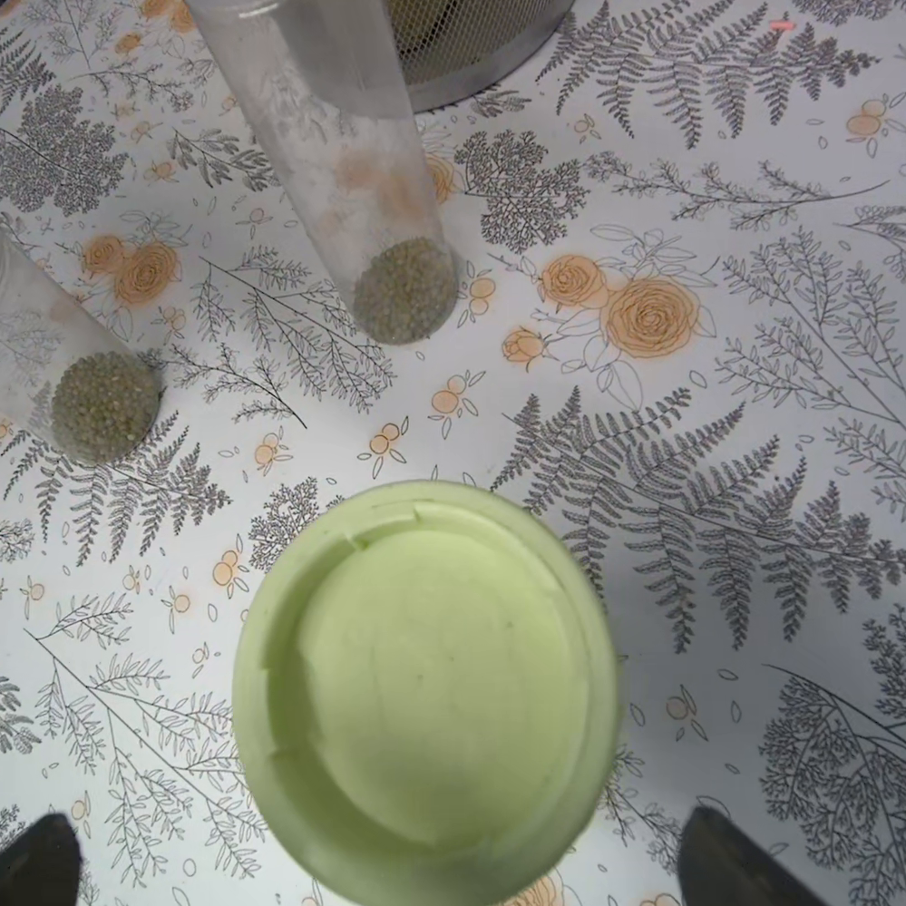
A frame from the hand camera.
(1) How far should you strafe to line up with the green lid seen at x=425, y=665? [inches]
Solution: Right by 0.4in.
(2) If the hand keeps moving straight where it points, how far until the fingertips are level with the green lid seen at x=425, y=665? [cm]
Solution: 3.7cm.
